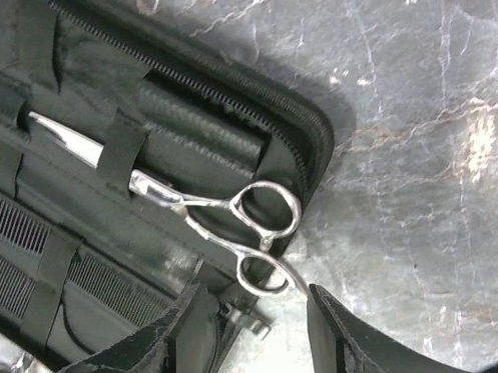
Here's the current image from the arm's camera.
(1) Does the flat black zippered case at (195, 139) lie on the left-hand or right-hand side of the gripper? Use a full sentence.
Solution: The lateral correction needed for the flat black zippered case at (195, 139) is to the left.
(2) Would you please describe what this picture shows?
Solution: A pair of silver scissors is held by a strap in an open black zippered case on a grey, marbled surface, with dark gripper fingers at the bottom edge.
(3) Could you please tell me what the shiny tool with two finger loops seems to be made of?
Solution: Silvery metal
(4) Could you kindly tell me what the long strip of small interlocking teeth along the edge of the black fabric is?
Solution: It is a zipper.
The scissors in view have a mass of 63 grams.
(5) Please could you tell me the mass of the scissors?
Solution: The scissors have a mass of 63 grams.
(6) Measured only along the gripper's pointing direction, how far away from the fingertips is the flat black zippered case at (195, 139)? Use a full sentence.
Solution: In the gripper's forward direction, the gap from the tips to the flat black zippered case at (195, 139) measures 5.7 centimetres.
